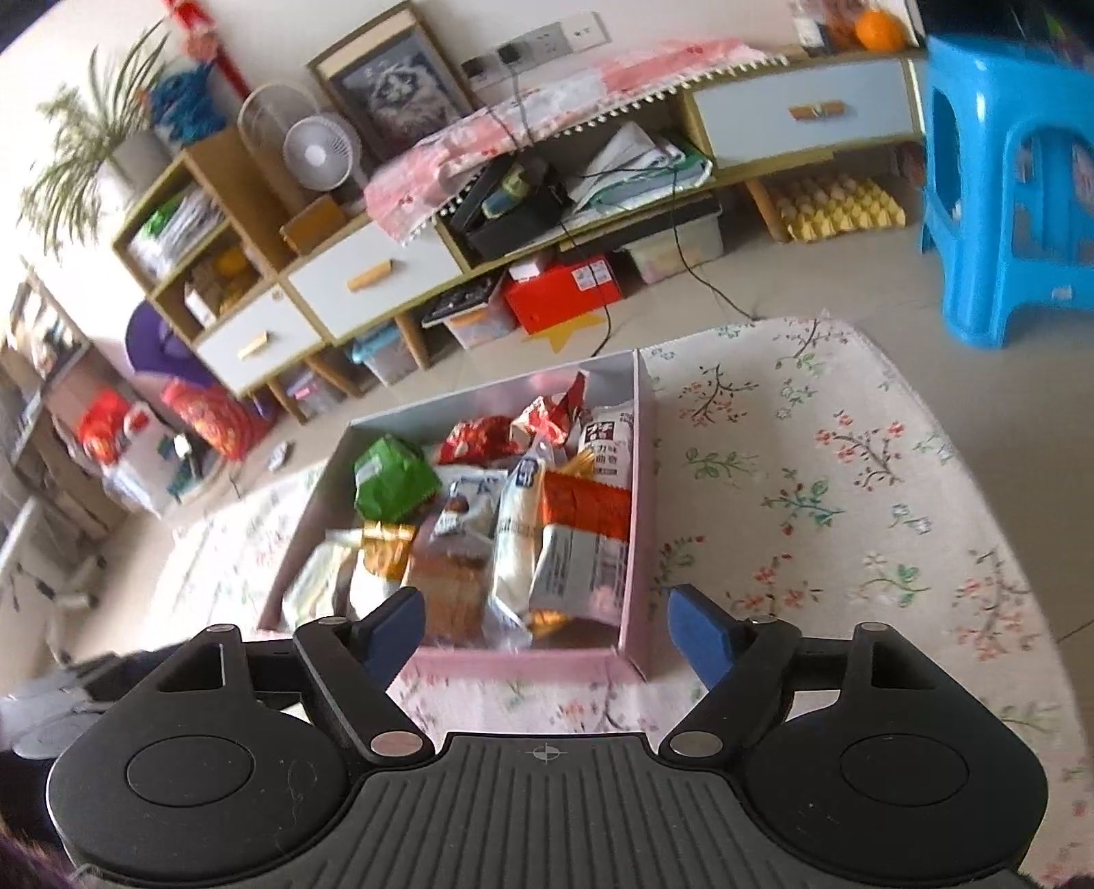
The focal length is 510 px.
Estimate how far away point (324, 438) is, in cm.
122.1
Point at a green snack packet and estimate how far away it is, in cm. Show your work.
Location: (393, 473)
Endpoints: (355, 504), (422, 455)
Apparent span = √((422 - 355)² + (504 - 455)²) = 83 px
Physical span ≈ 5.3 cm
Depth = focal length × physical span / apparent span = 510 × 5.3 / 83 = 32.6 cm
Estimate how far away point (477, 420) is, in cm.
34.4
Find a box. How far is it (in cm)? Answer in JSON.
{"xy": [560, 295], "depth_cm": 100.6}
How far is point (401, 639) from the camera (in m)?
0.11
